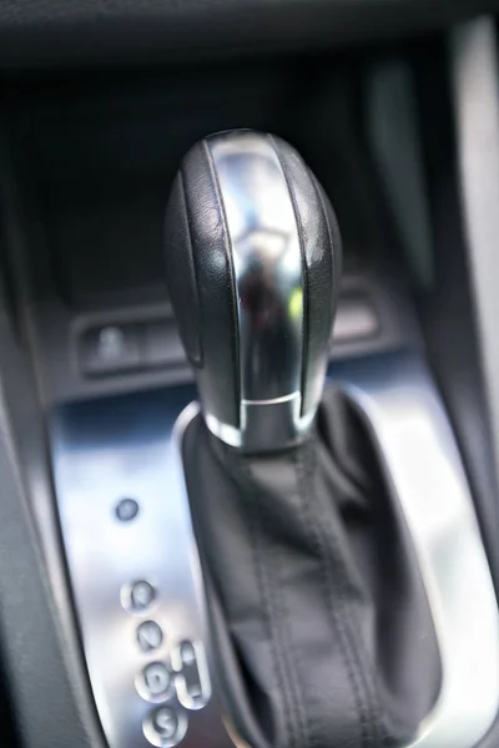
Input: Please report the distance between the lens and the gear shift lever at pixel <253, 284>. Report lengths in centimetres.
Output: 33.5 centimetres, roughly.
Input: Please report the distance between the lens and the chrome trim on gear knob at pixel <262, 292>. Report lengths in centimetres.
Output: 33.6 centimetres, roughly.
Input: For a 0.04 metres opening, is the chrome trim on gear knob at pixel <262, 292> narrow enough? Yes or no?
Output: Yes.
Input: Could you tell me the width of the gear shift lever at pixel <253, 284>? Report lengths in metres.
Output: Around 0.049 metres across.
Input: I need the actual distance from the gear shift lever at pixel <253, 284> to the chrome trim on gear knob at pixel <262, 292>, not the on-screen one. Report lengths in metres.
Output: approx 0.003 metres
